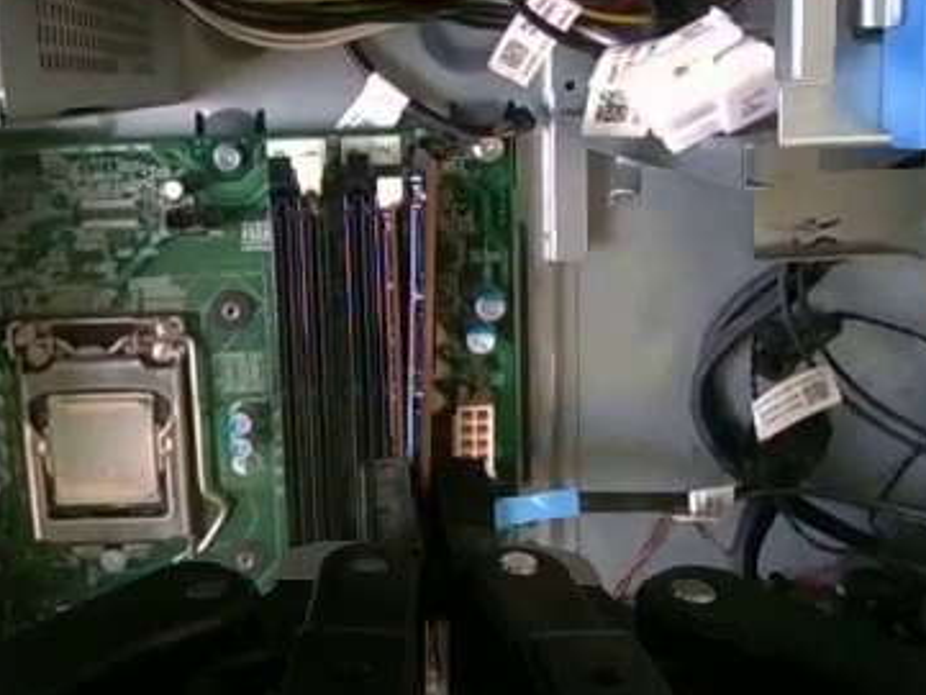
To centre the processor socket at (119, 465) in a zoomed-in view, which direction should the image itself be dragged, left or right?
right
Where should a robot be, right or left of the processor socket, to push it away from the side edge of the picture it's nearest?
left
